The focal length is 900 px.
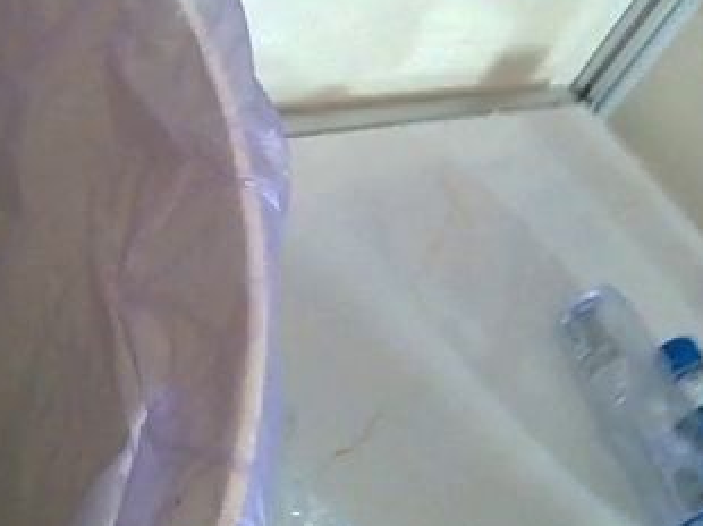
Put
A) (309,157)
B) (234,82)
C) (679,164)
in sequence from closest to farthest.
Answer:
(234,82) < (309,157) < (679,164)

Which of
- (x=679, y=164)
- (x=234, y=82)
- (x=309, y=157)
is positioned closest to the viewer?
(x=234, y=82)

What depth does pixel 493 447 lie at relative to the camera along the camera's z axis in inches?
21.37

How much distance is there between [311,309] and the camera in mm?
553

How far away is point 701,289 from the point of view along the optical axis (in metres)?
0.738

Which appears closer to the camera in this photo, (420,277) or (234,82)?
(234,82)

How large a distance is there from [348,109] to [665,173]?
1.173ft

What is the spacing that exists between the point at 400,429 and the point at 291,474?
0.078m

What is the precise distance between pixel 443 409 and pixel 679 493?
149mm

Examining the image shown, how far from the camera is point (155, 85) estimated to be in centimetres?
16.7

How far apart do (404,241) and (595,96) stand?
1.245 ft

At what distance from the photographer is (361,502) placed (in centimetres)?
48.3

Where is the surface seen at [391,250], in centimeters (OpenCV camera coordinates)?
(2.6, -0.9, 61.6)

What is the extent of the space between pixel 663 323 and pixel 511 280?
0.130 metres

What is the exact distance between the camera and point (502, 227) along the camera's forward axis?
68.3 centimetres

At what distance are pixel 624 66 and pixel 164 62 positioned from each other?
79.0 centimetres

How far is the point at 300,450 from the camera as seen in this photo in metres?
0.487

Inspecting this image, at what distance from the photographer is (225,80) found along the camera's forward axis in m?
0.157

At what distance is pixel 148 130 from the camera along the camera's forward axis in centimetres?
16.8

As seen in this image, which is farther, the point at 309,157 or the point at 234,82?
the point at 309,157

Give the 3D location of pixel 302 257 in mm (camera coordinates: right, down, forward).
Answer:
(-32, -4, 576)

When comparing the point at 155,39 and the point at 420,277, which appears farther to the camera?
the point at 420,277

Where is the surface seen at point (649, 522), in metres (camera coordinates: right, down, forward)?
(0.178, 0.155, 0.557)
